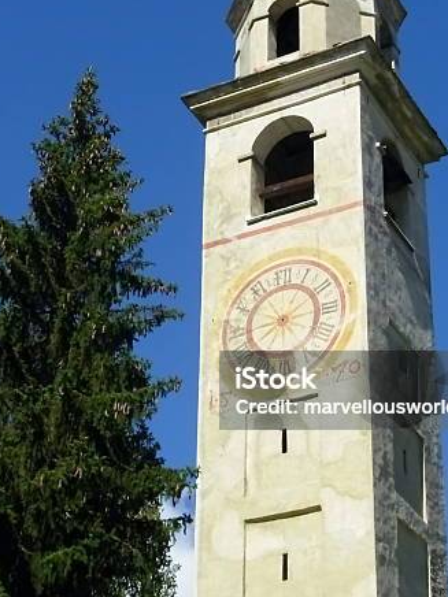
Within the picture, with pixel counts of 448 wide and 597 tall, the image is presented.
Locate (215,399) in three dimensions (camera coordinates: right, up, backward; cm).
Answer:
(-12, -144, -2050)

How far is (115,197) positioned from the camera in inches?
628

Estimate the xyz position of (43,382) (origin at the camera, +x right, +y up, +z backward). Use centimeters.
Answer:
(-185, -86, -1470)

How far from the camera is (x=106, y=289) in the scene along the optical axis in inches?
613

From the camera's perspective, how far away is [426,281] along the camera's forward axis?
76.2 ft

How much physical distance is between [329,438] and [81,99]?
5.64m

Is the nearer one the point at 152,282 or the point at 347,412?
the point at 152,282

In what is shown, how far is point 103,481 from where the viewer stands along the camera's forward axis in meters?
13.6

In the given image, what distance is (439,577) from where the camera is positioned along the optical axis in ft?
64.1

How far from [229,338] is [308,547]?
376cm

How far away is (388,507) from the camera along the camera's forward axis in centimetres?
1866

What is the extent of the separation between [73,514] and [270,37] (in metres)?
13.1

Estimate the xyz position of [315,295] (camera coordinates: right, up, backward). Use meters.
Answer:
(1.33, 0.05, -20.74)

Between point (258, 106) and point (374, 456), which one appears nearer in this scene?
point (374, 456)

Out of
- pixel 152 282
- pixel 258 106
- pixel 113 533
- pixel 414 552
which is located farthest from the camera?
pixel 258 106

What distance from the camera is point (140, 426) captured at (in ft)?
49.3

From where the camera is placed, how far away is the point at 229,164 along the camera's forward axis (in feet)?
76.4

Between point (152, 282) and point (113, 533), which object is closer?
point (113, 533)

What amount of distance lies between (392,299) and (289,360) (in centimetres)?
209

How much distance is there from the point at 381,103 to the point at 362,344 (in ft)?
17.7

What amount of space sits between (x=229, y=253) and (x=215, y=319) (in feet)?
4.08

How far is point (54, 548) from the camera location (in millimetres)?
13128

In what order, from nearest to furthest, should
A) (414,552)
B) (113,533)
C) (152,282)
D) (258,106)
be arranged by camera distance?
1. (113,533)
2. (152,282)
3. (414,552)
4. (258,106)
